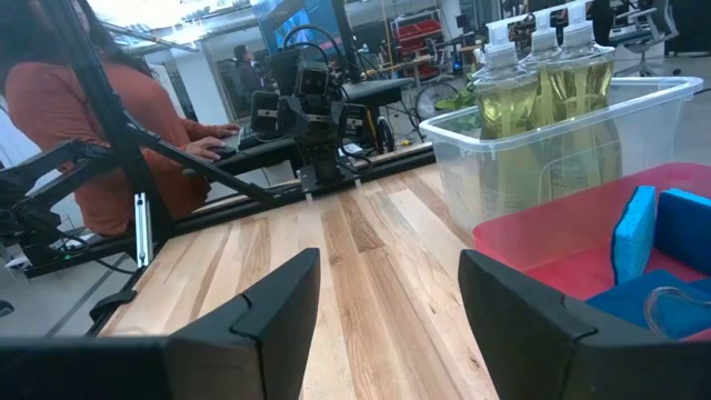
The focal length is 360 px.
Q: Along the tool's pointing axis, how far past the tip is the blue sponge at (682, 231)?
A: 20.9 centimeters
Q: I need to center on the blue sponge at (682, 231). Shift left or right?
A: Right
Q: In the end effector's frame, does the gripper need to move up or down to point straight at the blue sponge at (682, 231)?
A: Down
